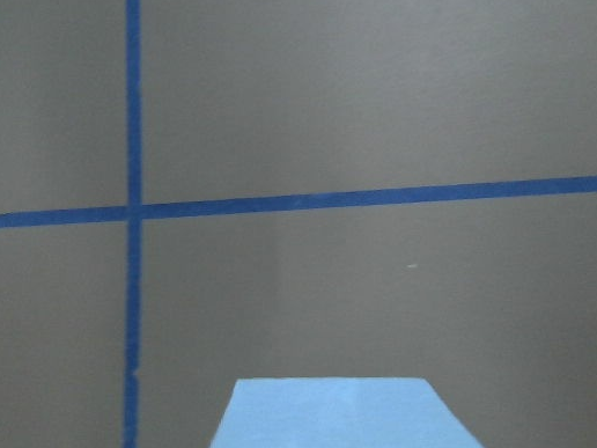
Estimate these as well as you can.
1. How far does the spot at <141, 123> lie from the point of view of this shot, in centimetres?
Approximately 35.7cm.
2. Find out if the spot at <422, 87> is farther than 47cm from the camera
No
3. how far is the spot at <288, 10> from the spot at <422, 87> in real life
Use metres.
Estimated: 0.104m.
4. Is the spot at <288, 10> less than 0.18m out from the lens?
No
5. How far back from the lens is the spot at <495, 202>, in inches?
Maybe 13.3in.
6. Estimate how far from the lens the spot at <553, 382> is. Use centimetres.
It's 32.8cm away.
